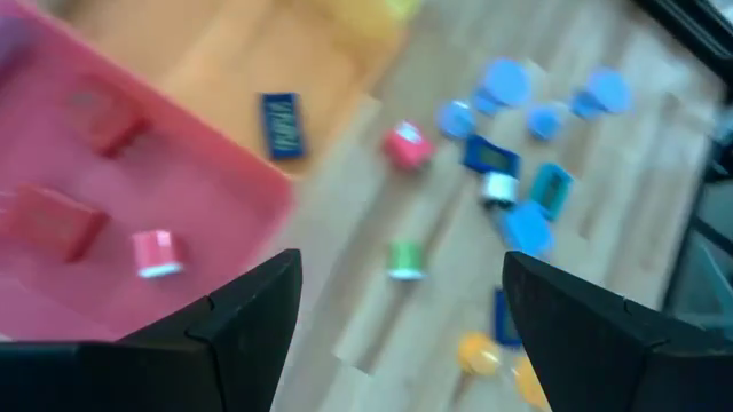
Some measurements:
The red charger block seen at [52, 222], left of the hand or right of it? Format: JSON
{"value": "left"}

fingertips—the small red block seen at [156, 244] distance? I need it in meters. Format: JSON
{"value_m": 0.263}

What direction, left or right, puts the gripper in line with the blue clock seen at [553, 181]? Format: JSON
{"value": "right"}

